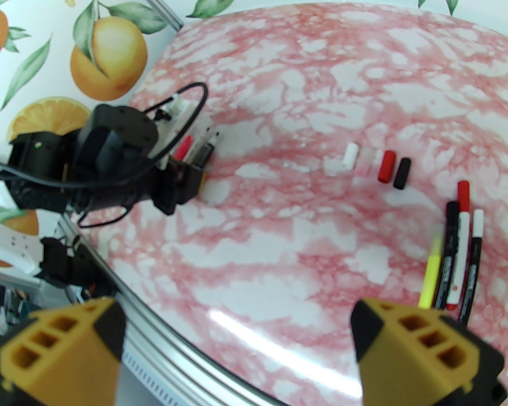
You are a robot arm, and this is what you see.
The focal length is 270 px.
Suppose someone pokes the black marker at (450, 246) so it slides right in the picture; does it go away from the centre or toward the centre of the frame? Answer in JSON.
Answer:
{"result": "away from the centre"}
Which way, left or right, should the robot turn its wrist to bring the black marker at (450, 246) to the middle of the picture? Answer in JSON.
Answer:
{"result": "right"}
